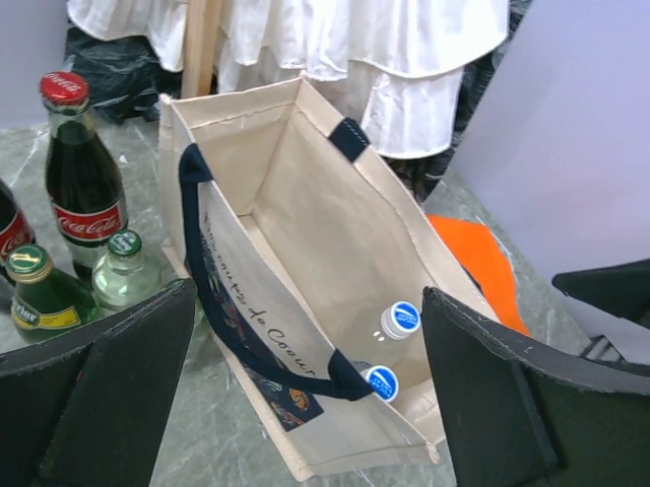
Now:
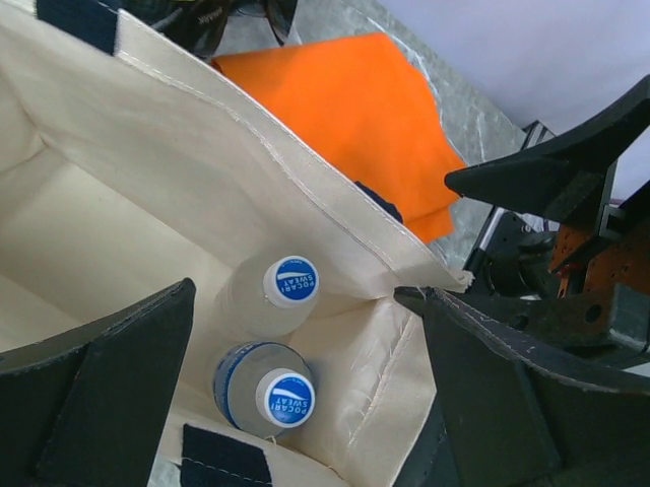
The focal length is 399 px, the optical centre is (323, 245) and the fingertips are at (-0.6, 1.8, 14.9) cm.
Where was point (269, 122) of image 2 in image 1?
[419, 217]
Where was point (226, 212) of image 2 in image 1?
[351, 285]
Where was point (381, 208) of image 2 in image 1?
[472, 283]
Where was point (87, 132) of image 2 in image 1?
[291, 207]
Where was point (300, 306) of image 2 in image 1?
[400, 340]
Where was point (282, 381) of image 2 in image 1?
[381, 370]
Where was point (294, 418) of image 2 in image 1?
[381, 396]
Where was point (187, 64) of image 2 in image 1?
[388, 177]
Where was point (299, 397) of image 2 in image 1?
[388, 384]
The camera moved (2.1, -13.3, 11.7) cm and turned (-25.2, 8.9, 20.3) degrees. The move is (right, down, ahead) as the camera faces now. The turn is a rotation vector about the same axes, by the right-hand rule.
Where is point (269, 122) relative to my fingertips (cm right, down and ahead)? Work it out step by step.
Same point in image 1: (419, 217)
Lens distortion: small
Corrected for the turn = (419, 217) rotated by (25.2, -8.9, -20.3) degrees = (314, 2)
Disparity in y = 2 - 122 = -120 px
Pixels from centre = 2 - 245 = -243 px
Depth = (focal length * move down - pixels from centre * move ahead) / disparity = (399 * (-13.3) - (-243) * 11.7) / (-120) = (-5306.7 - (-2843.1)) / (-120) = -2463.6 / (-120) = 20.5 cm
Right of the camera = (x - centre x) * depth / focal length = (269 - 323) * 20.5 / 399 = -2.8 cm
Down from the camera = (y - centre y) * depth / focal length = (122 - 245) * 20.5 / 399 = -6.3 cm
From the fingertips = (right, down, depth) - fingertips = (-2.8, -6.3, 20.5) - (-0.6, 1.8, 14.9) = (-2.2, -8.1, 5.6) cm
If I closed now, would that point be between the fingertips? no
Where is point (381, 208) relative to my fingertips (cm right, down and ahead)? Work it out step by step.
Same point in image 1: (472, 283)
Lens distortion: small
Corrected for the turn = (472, 283) rotated by (25.2, -8.9, -20.3) degrees = (386, 61)
Disparity in y = 61 - 208 = -147 px
Pixels from centre = 61 - 245 = -184 px
Depth = (focal length * move down - pixels from centre * move ahead) / disparity = (399 * (-13.3) - (-184) * 11.7) / (-147) = (-5306.7 - (-2152.8)) / (-147) = -3153.9 / (-147) = 21.5 cm
Right of the camera = (x - centre x) * depth / focal length = (381 - 323) * 21.5 / 399 = 3.1 cm
Down from the camera = (y - centre y) * depth / focal length = (208 - 245) * 21.5 / 399 = -2.0 cm
From the fingertips = (right, down, depth) - fingertips = (3.1, -2.0, 21.5) - (-0.6, 1.8, 14.9) = (3.7, -3.8, 6.6) cm
If I closed now, would that point be between the fingertips? no
